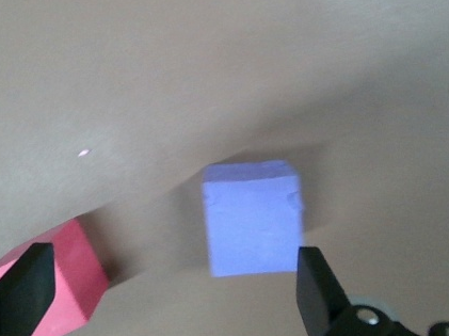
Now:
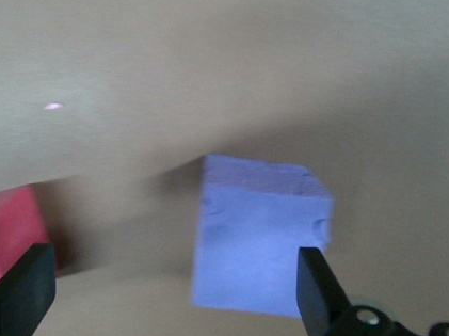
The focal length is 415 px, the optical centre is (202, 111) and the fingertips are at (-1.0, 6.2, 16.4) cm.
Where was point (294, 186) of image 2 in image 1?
[271, 172]
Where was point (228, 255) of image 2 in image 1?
[231, 233]
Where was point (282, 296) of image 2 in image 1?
[278, 258]
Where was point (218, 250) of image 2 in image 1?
[222, 230]
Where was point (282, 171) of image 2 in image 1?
[264, 166]
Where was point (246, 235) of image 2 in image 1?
[240, 215]
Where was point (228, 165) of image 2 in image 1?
[222, 170]
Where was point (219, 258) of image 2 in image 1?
[225, 237]
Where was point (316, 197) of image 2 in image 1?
[286, 176]
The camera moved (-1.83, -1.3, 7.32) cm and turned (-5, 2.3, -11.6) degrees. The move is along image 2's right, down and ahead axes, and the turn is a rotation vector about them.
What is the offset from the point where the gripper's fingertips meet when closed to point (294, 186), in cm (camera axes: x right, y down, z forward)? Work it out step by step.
Same point in image 1: (271, 172)
Lens distortion: small
Without the rotation = (271, 172) rotated by (5, -2.3, 11.6) degrees = (244, 146)
Shift in x = 244 - 294 = -50 px
Pixels from centre = 244 - 202 = 42 px
Depth = (focal length * move right - pixels from centre * move ahead) / shift = (415 * (-1.83) - 42 * 7.32) / (-50) = (-759.45 - 307.44) / (-50) = -1066.89 / (-50) = 21.3 cm
Right of the camera = (x - centre x) * depth / focal length = (294 - 202) * 21.3 / 415 = 4.7 cm
Down from the camera = (y - centre y) * depth / focal length = (186 - 111) * 21.3 / 415 = 3.8 cm
Offset = (right, down, depth) - fingertips = (4.7, 3.8, 21.3) - (-1.0, 6.2, 16.4) = (5.7, -2.4, 4.9) cm
Is that point where the fingertips would close? no
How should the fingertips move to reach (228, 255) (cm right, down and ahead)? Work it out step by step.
Same point in image 1: (231, 233)
Lens distortion: small
Without the rotation = (231, 233) rotated by (5, -2.3, 11.6) degrees = (193, 196)
Shift in y = 196 - 255 = -59 px
Pixels from centre = 196 - 111 = 85 px
Depth = (focal length * move down - pixels from centre * move ahead) / shift = (415 * (-1.3) - 85 * 7.32) / (-59) = (-539.5 - 622.2) / (-59) = -1161.7 / (-59) = 19.7 cm
Right of the camera = (x - centre x) * depth / focal length = (228 - 202) * 19.7 / 415 = 1.2 cm
Down from the camera = (y - centre y) * depth / focal length = (255 - 111) * 19.7 / 415 = 6.8 cm
Offset = (right, down, depth) - fingertips = (1.2, 6.8, 19.7) - (-1.0, 6.2, 16.4) = (2.2, 0.6, 3.3) cm
Is that point where the fingertips would close? no
